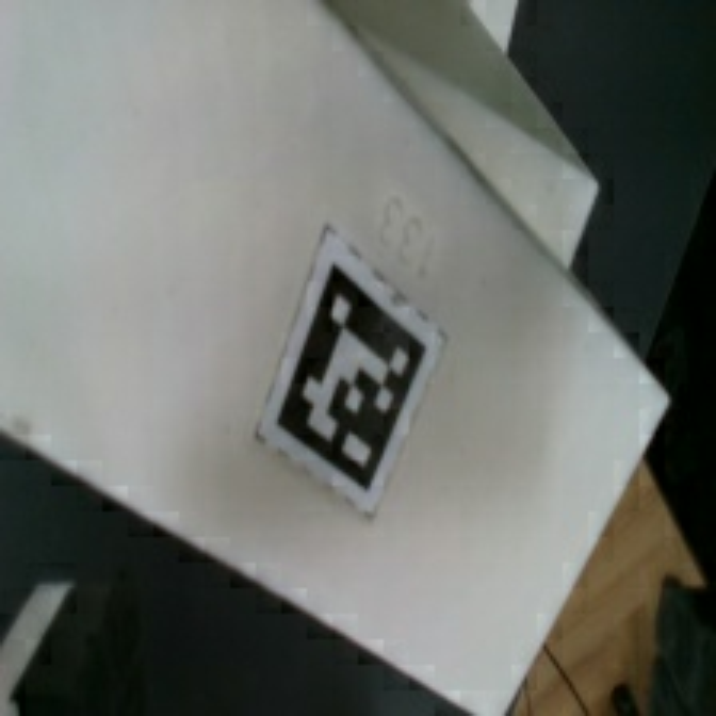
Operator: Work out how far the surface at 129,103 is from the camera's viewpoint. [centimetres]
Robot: 7.1 cm
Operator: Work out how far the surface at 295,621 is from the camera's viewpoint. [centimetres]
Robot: 35.4 cm
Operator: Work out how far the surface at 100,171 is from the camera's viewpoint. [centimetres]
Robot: 7.2 cm
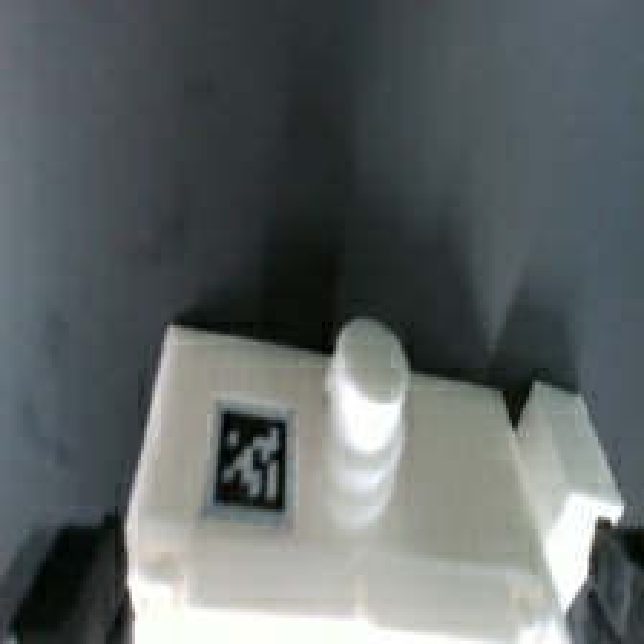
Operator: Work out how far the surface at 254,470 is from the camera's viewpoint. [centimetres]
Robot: 13.0 cm
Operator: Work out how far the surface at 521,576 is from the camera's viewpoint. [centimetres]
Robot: 13.3 cm
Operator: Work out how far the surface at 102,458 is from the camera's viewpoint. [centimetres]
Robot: 17.1 cm
